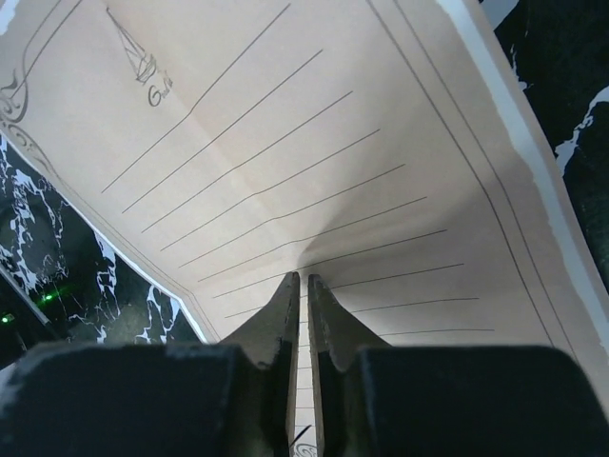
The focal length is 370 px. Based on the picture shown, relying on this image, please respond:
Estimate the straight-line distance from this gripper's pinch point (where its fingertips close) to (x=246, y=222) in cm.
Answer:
3.3

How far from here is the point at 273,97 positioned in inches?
4.60

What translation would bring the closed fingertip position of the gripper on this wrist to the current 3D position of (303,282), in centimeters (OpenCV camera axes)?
(0.0, 0.1, 0.3)

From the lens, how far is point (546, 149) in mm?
92

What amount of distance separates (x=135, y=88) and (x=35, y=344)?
332 mm

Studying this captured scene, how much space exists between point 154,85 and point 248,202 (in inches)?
2.13

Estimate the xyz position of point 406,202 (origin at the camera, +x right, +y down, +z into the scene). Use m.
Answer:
(0.030, -0.009, 0.114)

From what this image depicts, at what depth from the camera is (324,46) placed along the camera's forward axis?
10.2 centimetres

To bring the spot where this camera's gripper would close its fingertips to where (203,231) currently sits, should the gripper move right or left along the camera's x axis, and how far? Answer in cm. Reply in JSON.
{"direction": "left", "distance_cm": 4.5}

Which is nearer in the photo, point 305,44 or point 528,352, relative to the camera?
point 528,352

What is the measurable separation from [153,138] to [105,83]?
1.01 inches

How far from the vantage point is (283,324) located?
0.305 feet

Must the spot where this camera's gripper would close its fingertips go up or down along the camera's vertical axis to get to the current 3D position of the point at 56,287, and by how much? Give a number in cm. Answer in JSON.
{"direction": "down", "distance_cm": 2.5}

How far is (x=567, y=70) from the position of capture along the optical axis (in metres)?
0.085

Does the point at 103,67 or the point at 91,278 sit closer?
the point at 103,67

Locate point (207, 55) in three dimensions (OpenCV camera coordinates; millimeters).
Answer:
(-32, -57, 119)

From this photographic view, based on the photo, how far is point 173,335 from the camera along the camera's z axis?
0.761 ft

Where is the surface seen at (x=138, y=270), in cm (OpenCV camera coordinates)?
(-9.7, 2.2, 21.2)

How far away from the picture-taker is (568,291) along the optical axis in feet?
0.335

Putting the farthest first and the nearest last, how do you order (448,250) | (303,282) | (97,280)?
(97,280) → (303,282) → (448,250)

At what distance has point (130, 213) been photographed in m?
0.182

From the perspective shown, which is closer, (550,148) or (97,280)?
(550,148)

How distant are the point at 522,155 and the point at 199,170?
0.364ft

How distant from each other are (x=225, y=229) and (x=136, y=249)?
68mm

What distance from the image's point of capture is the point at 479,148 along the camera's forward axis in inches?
3.83

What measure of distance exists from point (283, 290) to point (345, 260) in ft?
0.093

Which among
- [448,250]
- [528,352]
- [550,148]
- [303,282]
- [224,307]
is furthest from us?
[224,307]
